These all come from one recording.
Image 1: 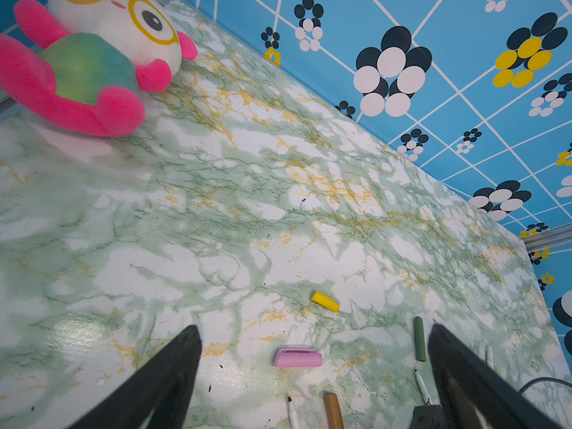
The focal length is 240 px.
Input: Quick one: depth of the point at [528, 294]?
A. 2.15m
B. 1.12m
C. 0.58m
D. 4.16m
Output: C. 0.58m
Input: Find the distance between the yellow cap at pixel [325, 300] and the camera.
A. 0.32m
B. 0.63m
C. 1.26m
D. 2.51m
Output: A. 0.32m
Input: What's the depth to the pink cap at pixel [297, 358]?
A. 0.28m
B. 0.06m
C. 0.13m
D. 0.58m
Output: A. 0.28m
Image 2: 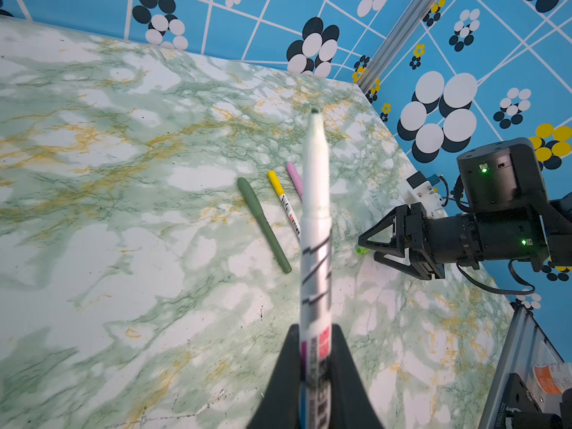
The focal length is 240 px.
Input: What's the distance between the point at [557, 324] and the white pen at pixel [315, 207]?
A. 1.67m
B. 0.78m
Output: B. 0.78m
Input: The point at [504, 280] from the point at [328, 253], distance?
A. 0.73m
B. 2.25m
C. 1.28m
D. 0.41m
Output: A. 0.73m
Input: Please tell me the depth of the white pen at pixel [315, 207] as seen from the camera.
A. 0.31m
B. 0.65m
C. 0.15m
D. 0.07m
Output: D. 0.07m
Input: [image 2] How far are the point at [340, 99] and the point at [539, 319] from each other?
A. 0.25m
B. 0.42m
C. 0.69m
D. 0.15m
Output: C. 0.69m
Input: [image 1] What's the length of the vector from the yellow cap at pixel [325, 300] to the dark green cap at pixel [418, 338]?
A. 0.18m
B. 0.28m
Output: A. 0.18m
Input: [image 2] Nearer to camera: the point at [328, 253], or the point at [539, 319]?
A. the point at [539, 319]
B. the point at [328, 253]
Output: B. the point at [328, 253]
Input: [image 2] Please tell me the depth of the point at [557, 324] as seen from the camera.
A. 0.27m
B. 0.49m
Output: B. 0.49m
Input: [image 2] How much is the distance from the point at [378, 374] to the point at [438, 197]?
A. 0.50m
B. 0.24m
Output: B. 0.24m
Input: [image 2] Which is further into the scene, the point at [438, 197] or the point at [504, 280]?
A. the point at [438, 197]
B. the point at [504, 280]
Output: B. the point at [504, 280]
